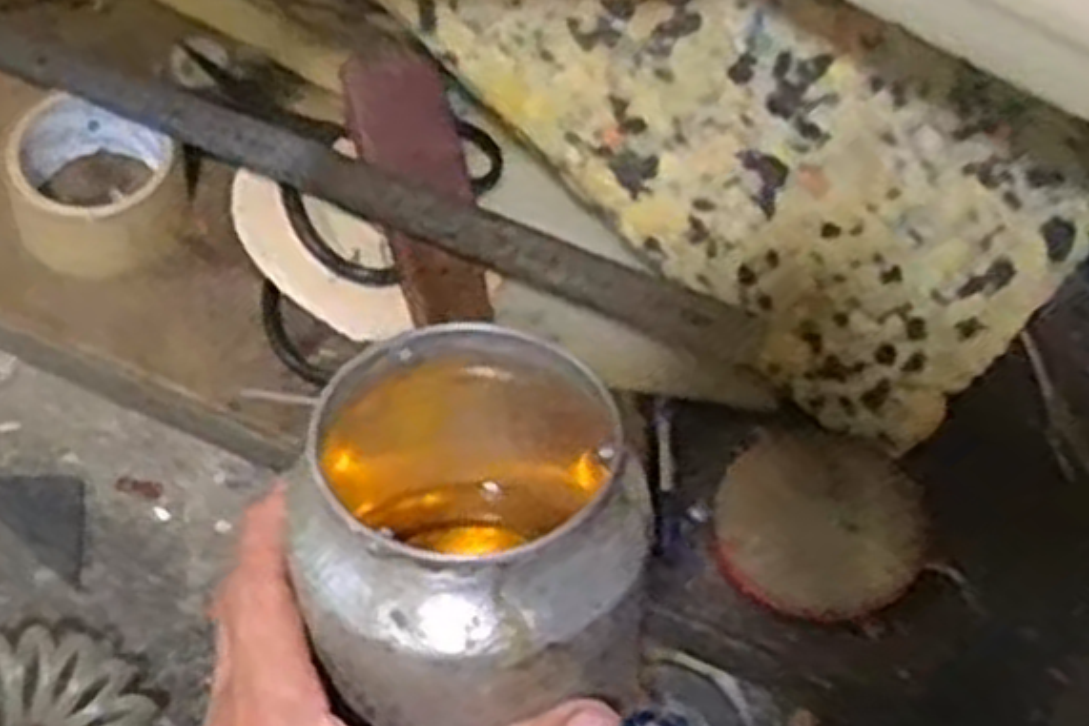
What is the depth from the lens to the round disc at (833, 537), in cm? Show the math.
Opposite edges: (711, 526), (927, 526)
Actual size across the view ≈ 10.8 cm
Apparent size = 927 − 711 = 216 px
Focal length ≈ 1410 px
Distance from the camera = focal length × actual size / apparent size = 1410 × 10.8 / 216 = 70.5 cm
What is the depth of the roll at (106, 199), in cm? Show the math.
Opposite edges: (5, 187), (189, 187)
Actual size across the view ≈ 10.0 cm
Apparent size = 189 − 5 = 184 px
Distance from the camera = focal length × actual size / apparent size = 1410 × 10.0 / 184 = 76.6 cm
